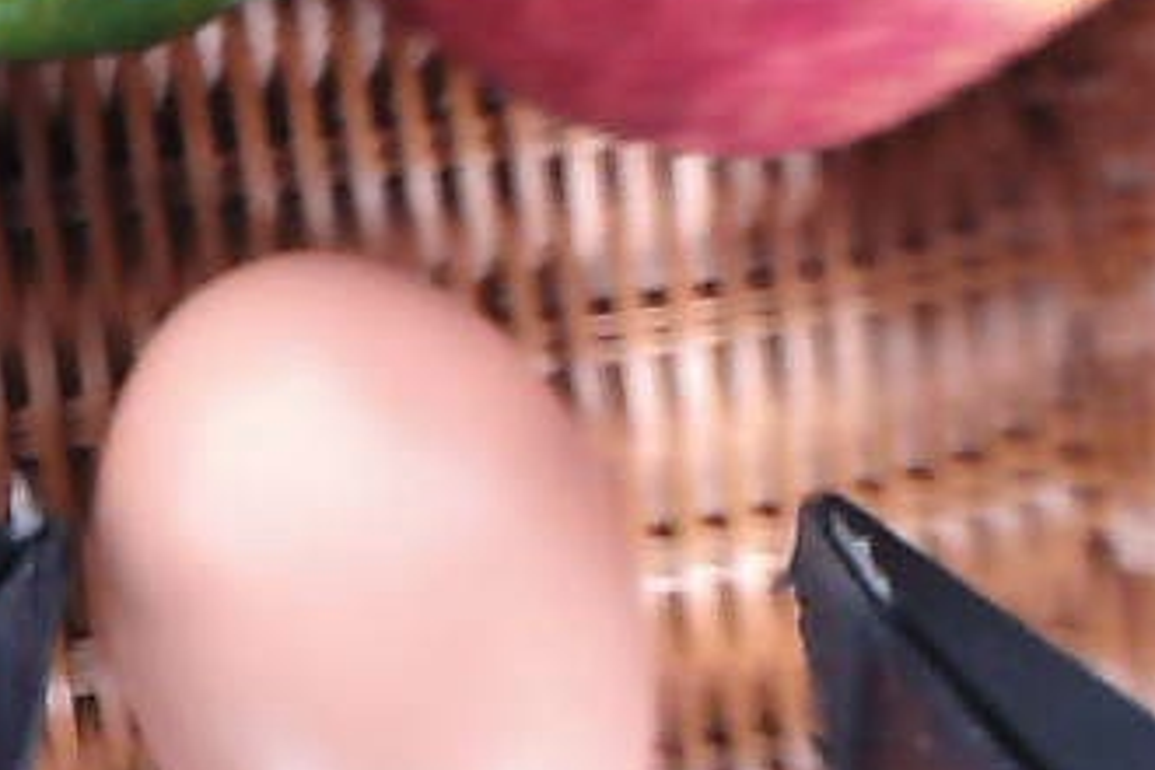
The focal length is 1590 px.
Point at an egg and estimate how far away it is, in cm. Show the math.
Position in the image: (376, 635)
Opposite edges: (149, 742), (621, 490)
Size in the image = √((621 − 149)² + (742 − 490)²) = 535 px
Actual size ≈ 4.2 cm
Distance = focal length × actual size / size in the image = 1590 × 4.2 / 535 = 12.5 cm
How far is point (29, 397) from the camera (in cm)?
15.7
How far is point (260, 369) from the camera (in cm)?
12.2
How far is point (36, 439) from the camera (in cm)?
15.6
